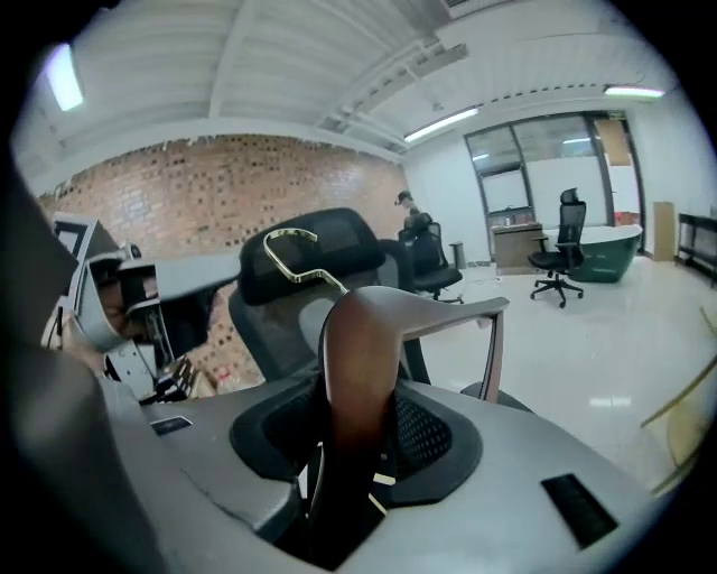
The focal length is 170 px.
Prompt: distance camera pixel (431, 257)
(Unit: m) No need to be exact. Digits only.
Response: 2.61

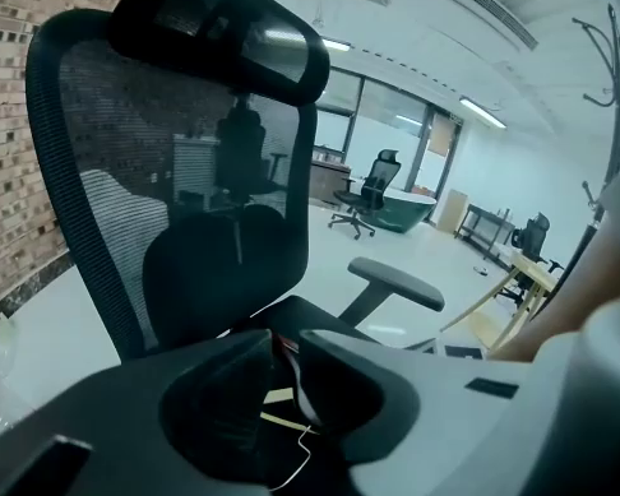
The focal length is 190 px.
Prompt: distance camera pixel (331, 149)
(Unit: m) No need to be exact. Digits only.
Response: 5.18

